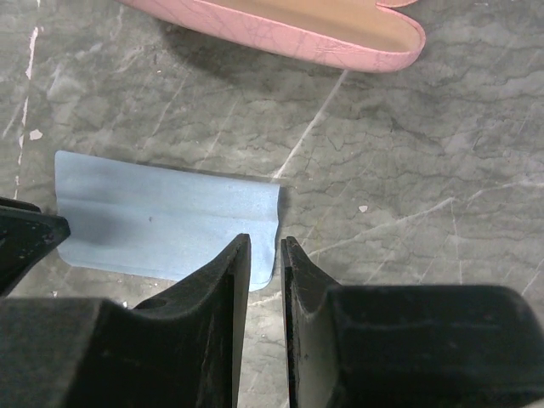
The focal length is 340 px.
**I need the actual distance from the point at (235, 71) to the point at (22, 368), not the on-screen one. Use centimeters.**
The point at (235, 71) and the point at (22, 368) are 17.9 cm apart.

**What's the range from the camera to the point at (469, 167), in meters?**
The point at (469, 167) appears at a camera distance of 0.173 m.

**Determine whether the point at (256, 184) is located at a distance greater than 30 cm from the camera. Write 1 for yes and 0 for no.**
0

